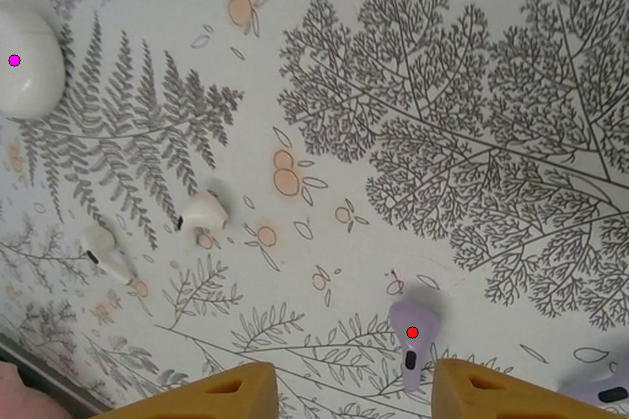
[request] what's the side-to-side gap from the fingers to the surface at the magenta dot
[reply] left 147 mm
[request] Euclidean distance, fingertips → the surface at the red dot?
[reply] 56 mm
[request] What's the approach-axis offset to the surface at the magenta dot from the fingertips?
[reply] 146 mm
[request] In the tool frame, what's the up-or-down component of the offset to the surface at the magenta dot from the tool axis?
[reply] up 38 mm
